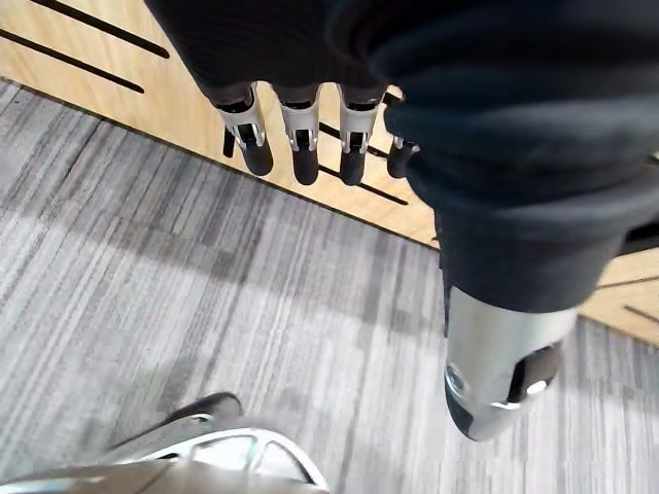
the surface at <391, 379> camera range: 65 centimeters
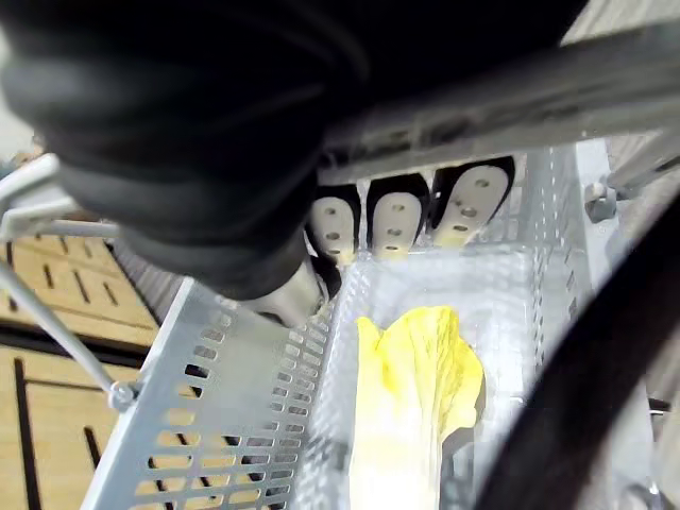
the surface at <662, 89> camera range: 5 centimeters
